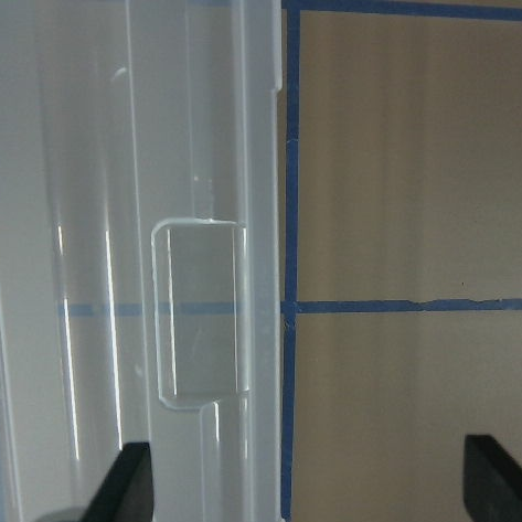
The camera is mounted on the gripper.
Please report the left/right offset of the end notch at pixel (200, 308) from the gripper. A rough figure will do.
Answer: left 7 cm
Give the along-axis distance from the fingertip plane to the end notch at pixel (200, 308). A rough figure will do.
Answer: approximately 26 cm
